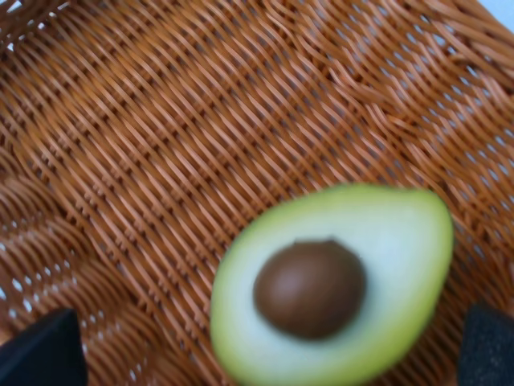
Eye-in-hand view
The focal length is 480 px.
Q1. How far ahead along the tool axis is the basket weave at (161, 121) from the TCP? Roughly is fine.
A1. 11 cm.

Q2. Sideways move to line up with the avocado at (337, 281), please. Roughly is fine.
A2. Right by 2 cm.

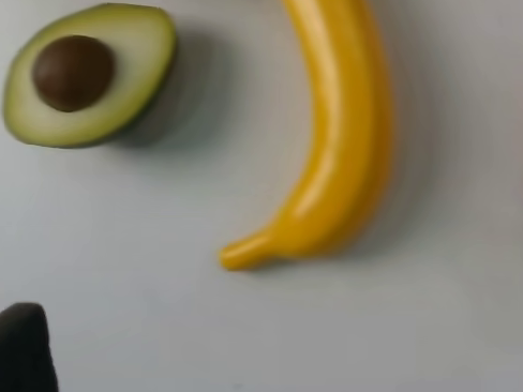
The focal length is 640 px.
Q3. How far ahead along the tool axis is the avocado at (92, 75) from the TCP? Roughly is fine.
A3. 19 cm.

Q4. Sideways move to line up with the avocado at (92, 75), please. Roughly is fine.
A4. Left by 9 cm.

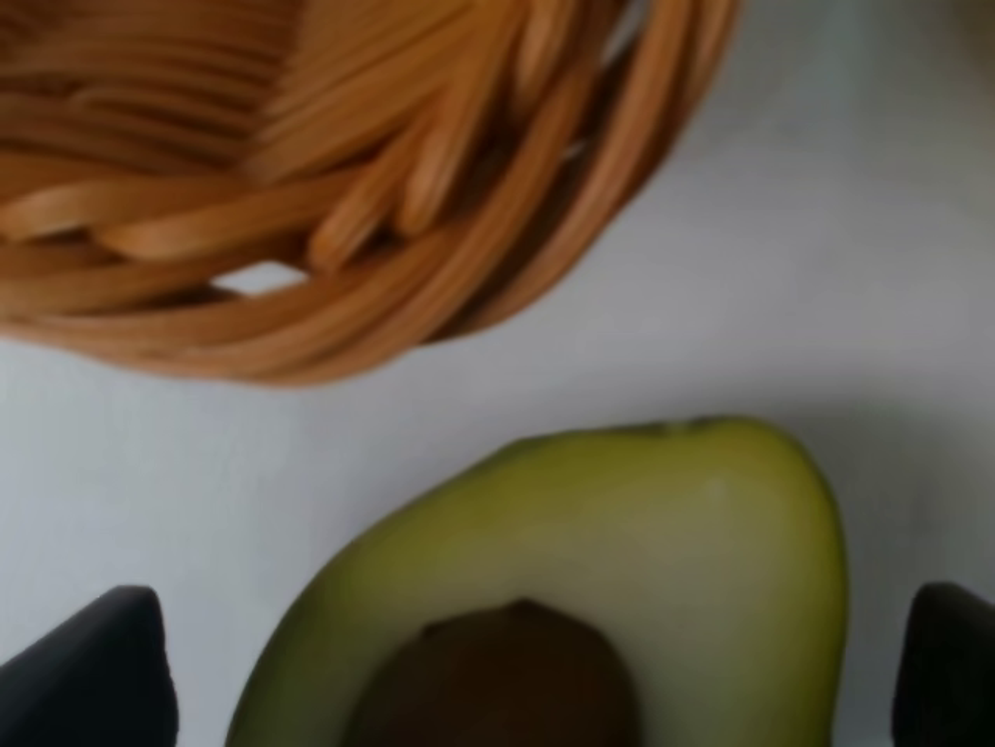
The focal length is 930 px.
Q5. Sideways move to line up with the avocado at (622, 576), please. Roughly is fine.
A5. Right by 1 cm.

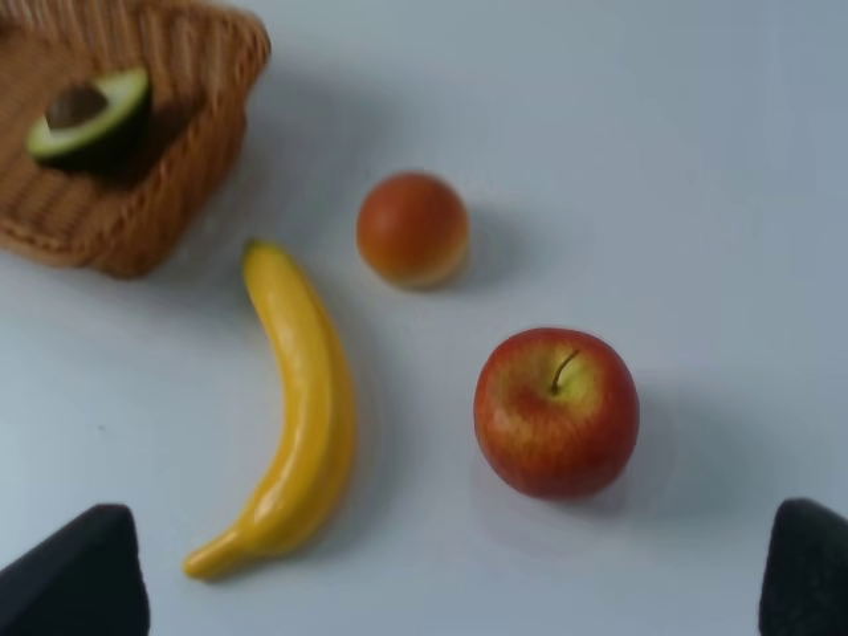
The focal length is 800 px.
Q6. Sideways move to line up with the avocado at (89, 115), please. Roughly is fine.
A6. Left by 20 cm.

